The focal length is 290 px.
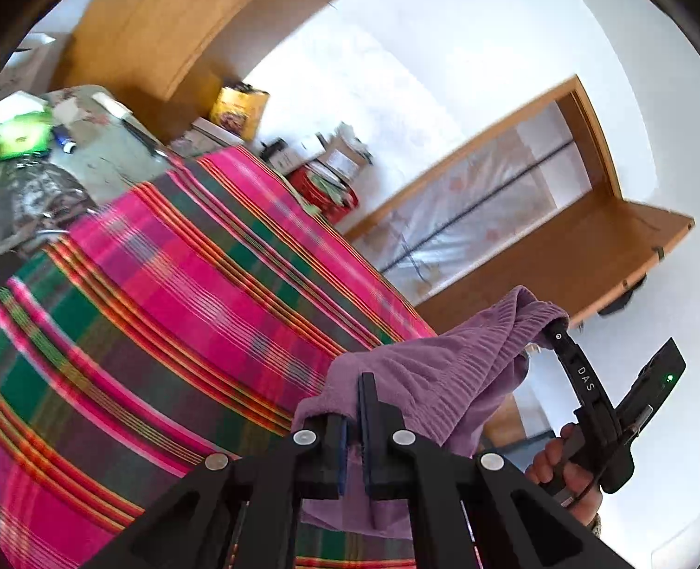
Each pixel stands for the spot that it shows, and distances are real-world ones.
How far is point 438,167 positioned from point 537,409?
4.250 feet

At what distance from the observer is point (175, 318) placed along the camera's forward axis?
22.5 cm

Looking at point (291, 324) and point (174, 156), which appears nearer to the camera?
point (291, 324)

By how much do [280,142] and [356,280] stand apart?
3.192ft

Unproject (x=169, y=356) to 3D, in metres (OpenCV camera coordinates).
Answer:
(-0.154, 0.058, 0.201)

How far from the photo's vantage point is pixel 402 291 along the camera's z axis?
81.39 inches

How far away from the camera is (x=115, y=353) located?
6.35 inches

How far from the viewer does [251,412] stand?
0.23 meters

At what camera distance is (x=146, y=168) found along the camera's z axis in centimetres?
42.8

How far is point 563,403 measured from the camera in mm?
998

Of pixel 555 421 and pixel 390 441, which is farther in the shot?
pixel 555 421

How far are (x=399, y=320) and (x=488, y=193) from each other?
1.40m

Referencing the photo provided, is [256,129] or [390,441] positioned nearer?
[390,441]

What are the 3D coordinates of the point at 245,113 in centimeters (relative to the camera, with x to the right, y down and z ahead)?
(-45.1, -74.6, 101.6)

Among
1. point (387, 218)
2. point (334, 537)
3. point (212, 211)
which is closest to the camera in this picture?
point (334, 537)

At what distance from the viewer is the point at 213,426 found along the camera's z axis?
0.641ft

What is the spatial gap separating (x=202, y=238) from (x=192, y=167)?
142 mm

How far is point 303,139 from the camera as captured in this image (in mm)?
1214

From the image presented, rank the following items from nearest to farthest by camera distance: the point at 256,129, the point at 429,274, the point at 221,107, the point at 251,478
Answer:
1. the point at 251,478
2. the point at 221,107
3. the point at 256,129
4. the point at 429,274

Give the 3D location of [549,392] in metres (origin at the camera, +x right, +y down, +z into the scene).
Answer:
(0.999, 0.520, 1.091)

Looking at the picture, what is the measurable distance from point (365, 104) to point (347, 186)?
16.17 inches

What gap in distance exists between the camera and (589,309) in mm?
797

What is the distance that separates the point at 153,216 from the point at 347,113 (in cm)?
115.3
